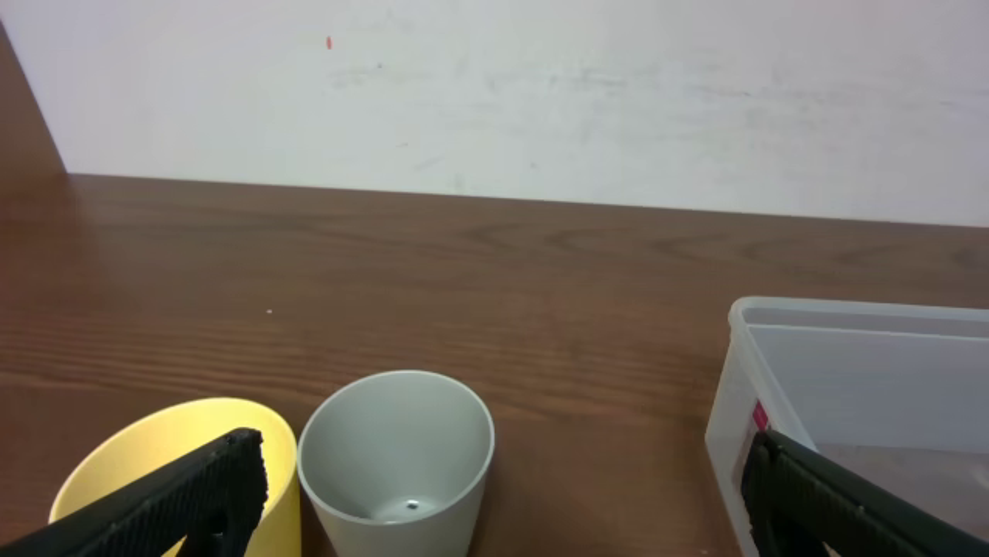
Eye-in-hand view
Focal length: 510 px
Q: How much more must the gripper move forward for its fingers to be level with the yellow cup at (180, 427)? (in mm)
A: 92
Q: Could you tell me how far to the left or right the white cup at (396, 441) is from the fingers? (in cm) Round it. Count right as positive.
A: -5
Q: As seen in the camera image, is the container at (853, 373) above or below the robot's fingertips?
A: above
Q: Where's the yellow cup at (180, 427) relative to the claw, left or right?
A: left
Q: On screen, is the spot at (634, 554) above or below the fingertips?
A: below
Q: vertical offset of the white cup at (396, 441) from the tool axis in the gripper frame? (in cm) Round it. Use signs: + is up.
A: -11
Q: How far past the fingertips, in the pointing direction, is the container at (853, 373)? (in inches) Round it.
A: 7
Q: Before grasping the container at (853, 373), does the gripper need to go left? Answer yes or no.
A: no
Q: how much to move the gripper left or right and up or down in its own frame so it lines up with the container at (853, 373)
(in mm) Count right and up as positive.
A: [206, -105]
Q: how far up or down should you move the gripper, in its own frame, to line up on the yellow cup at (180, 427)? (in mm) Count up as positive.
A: -76
